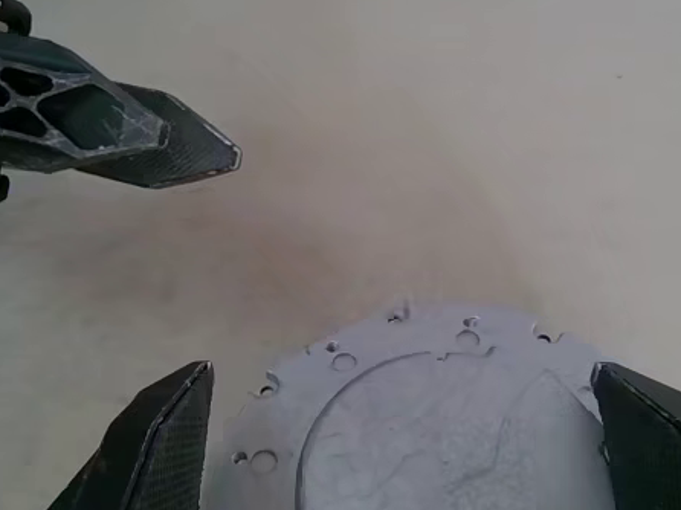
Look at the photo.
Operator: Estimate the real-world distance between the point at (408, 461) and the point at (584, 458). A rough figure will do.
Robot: 3 cm
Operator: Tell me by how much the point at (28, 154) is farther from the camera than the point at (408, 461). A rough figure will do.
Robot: 3 cm
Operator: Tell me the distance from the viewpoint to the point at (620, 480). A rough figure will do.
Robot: 9 cm
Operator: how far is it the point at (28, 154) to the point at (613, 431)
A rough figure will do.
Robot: 12 cm
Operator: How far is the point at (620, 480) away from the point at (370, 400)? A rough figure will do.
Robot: 4 cm
